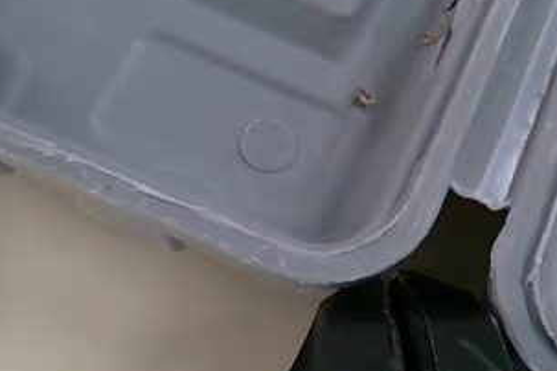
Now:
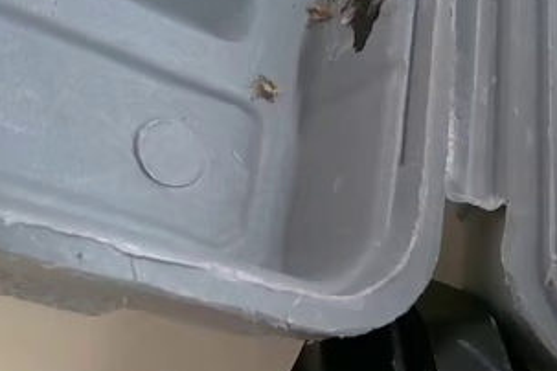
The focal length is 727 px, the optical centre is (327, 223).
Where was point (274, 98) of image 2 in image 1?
moved
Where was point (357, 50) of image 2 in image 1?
moved
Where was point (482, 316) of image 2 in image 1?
on the gripper
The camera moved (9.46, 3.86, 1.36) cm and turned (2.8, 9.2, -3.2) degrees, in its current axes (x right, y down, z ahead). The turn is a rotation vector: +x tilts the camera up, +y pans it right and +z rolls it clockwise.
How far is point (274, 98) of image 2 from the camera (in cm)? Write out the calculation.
In image 1: it moved, so can't triangulate
Depth: about 9.8 cm
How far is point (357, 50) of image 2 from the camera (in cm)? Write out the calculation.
In image 1: it moved, so can't triangulate
Depth: about 8.9 cm
